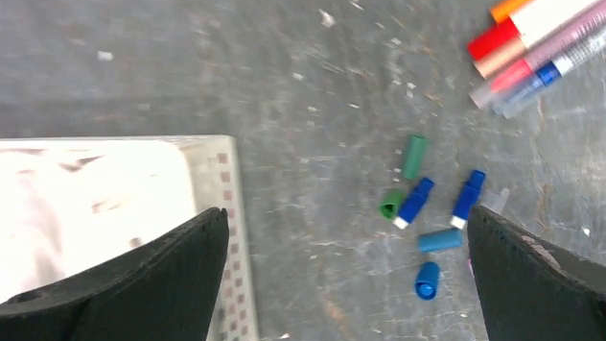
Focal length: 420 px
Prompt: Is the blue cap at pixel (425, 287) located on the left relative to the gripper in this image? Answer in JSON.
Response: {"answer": false}

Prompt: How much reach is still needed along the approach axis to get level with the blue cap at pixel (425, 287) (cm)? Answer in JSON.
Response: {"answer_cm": 3}

